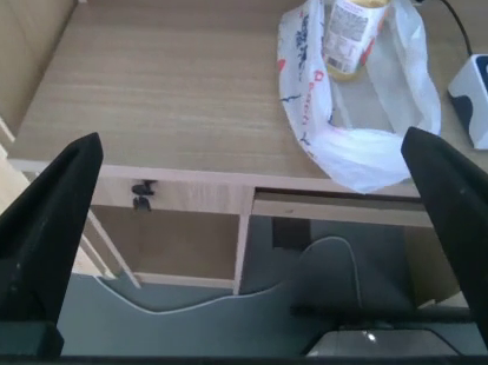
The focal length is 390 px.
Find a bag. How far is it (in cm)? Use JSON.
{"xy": [351, 118], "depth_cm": 53.3}
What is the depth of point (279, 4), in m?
0.676
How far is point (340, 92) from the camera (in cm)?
55.9
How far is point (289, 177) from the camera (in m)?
0.482
